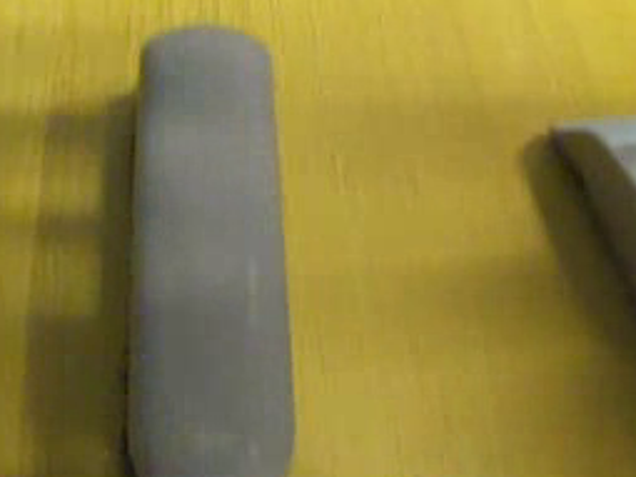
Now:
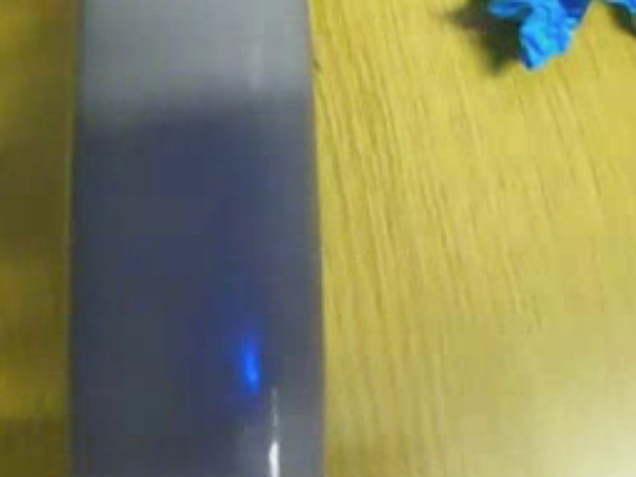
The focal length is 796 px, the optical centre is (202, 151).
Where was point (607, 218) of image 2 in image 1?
[391, 3]
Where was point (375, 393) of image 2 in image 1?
hidden
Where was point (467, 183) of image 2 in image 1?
out of view
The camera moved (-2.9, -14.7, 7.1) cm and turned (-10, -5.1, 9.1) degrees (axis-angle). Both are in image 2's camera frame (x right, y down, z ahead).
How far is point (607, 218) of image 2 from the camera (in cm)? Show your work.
In image 1: (391, 3)
Lens distortion: too large to triangulate
Estimated depth ≈ 20.0 cm
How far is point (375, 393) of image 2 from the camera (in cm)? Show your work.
In image 1: hidden, so can't triangulate
Estimated depth ≈ 18.9 cm
